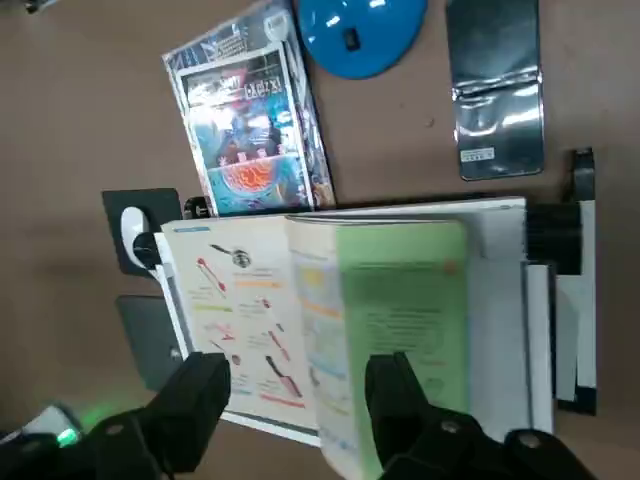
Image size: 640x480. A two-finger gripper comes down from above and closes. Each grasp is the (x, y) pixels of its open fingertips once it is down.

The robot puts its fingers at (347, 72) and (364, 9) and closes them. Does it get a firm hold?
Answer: Yes

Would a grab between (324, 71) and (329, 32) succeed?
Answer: No

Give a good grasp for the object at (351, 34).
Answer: [[342, 44], [374, 39]]

